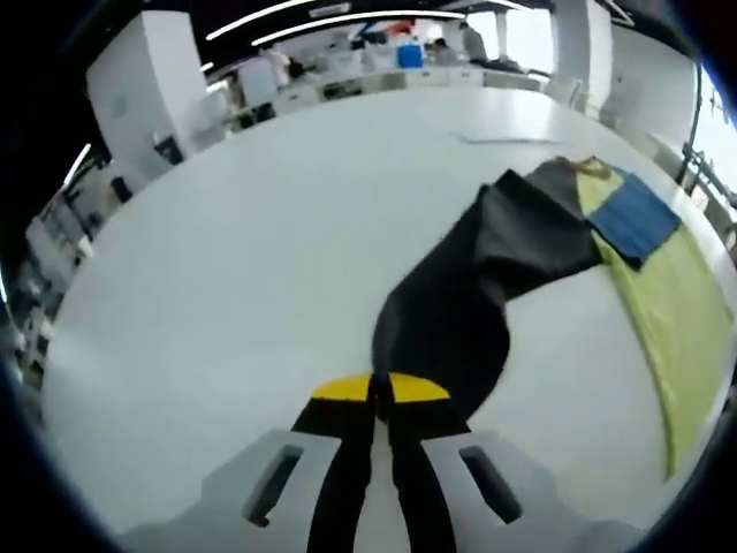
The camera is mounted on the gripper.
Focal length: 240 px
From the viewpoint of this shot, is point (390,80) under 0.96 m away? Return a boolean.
false

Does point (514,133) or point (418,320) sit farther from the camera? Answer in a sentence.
Seen from the camera, of point (514,133) and point (418,320) the further one is point (514,133).

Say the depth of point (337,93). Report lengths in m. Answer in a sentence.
The distance from the camera to point (337,93) comes out to 3.38 m.

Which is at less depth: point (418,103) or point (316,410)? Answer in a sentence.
Comparing point (418,103) and point (316,410), the smaller distance from the camera belongs to point (316,410).

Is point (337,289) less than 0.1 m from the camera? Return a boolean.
false

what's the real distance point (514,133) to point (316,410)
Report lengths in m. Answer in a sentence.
Measured point to point, point (514,133) and point (316,410) are 0.51 m apart.

